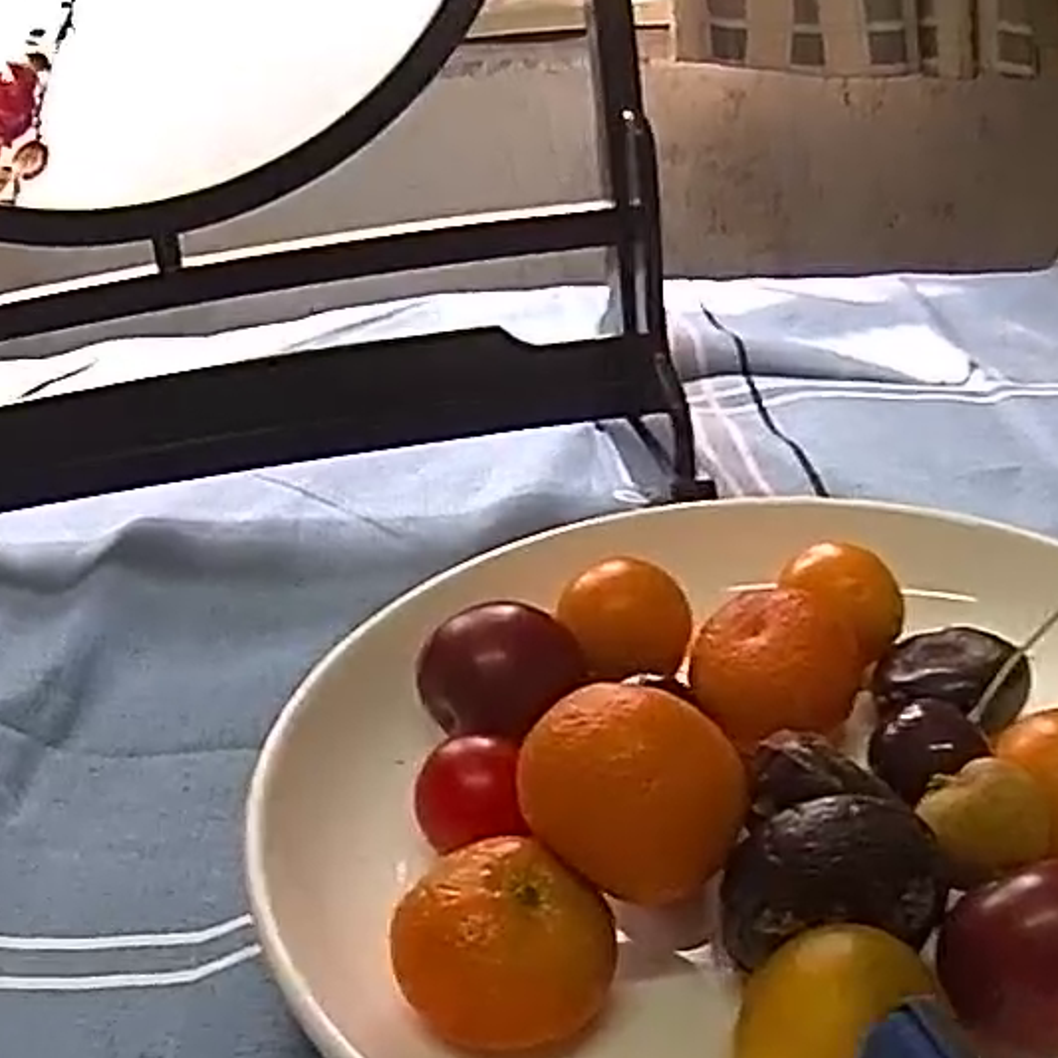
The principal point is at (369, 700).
1. Where is the big mandarin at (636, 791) located with respect to the camera? Answer as x, y, z in centimetres, with axes x right, y down, z forward.
[5.1, 2.1, 22.2]
